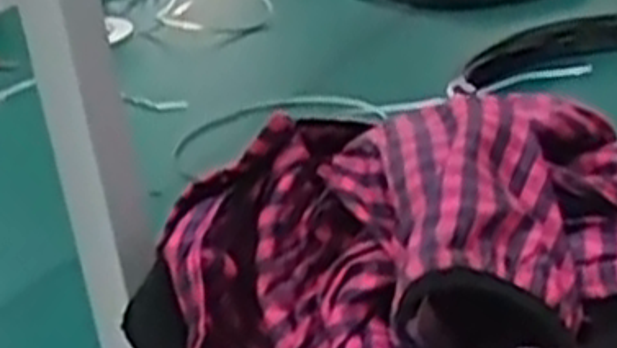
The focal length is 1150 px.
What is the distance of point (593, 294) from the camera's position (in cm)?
57.6

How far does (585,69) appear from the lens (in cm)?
115.3

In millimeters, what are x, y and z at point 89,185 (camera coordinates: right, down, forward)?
(-119, 6, 641)

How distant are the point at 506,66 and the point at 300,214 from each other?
0.57m

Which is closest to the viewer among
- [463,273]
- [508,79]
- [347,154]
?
[463,273]

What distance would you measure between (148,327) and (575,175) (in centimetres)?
25.0

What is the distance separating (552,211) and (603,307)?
0.06 meters

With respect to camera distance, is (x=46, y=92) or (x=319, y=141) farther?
(x=319, y=141)

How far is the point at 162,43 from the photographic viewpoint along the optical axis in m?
1.46

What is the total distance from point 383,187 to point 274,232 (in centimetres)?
6.6

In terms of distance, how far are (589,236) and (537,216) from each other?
0.100ft

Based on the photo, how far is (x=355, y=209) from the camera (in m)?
0.64

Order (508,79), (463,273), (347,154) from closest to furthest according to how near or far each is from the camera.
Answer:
(463,273)
(347,154)
(508,79)

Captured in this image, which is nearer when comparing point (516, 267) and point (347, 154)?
point (516, 267)

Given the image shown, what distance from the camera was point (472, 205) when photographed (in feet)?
1.77

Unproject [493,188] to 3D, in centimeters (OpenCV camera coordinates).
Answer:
(9.1, 0.7, 56.2)

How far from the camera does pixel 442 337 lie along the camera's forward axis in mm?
577

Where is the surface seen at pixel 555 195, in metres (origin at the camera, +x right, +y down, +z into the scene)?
(0.135, 0.012, 0.619)

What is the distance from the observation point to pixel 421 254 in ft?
1.71

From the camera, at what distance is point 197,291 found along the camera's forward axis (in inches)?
24.06

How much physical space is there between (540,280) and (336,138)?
0.23 m

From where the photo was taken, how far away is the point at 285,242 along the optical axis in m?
0.65
